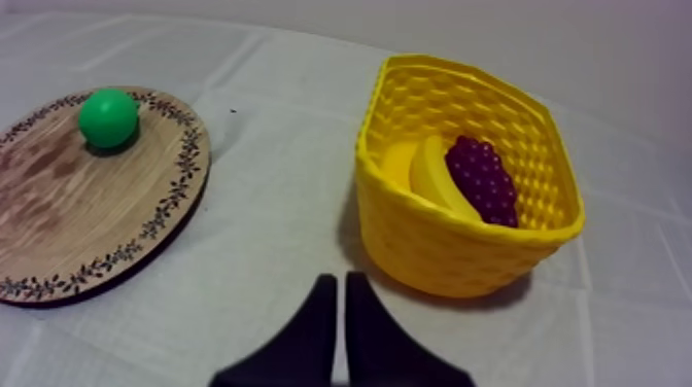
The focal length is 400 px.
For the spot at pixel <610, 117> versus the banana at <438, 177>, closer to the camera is the banana at <438, 177>.
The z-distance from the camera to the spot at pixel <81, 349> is 22.3 cm.
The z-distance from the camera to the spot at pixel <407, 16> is 58.6 cm.
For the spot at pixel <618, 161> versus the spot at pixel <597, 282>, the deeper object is the spot at pixel <618, 161>.
